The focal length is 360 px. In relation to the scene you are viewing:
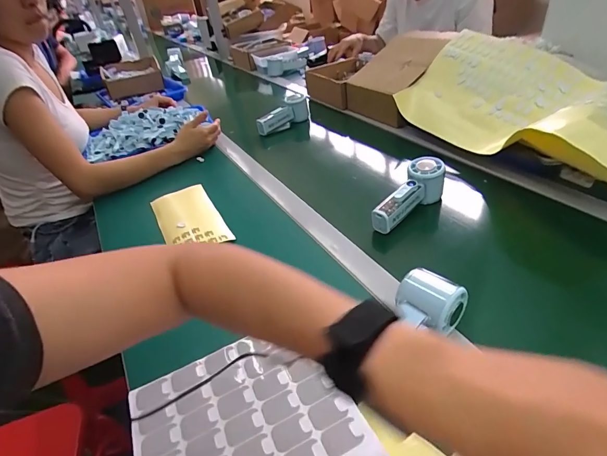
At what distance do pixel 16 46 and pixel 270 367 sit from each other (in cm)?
80.1

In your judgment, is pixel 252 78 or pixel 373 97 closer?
pixel 373 97

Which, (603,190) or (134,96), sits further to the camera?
(134,96)

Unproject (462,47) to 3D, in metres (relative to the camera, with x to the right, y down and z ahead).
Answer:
(0.344, -0.389, 0.781)

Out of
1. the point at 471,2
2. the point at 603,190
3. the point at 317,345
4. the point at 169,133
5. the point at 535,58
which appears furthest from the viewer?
the point at 471,2

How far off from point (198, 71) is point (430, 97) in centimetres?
162.1

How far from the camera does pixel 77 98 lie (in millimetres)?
1332

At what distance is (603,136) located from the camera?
462 mm

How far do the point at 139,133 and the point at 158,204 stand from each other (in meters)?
0.258

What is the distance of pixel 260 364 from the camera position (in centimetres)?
38.4

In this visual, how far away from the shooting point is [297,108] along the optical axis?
37.29 inches

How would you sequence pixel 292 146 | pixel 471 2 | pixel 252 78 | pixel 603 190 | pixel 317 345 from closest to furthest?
pixel 317 345
pixel 603 190
pixel 292 146
pixel 471 2
pixel 252 78

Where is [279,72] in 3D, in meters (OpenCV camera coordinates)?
(-0.094, -0.608, 1.416)

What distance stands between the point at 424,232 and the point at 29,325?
0.543m

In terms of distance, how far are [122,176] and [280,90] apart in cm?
73.4

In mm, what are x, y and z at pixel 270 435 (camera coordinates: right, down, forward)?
(-30, 187, 327)

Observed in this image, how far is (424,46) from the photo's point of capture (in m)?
0.858

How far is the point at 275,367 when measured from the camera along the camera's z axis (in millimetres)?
380

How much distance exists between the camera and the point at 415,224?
23.62 inches

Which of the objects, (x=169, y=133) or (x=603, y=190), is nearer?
(x=603, y=190)

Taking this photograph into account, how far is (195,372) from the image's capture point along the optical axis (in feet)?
1.278

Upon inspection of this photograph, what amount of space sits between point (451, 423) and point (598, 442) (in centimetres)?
5.9

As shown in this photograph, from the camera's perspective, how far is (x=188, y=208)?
71.2 centimetres
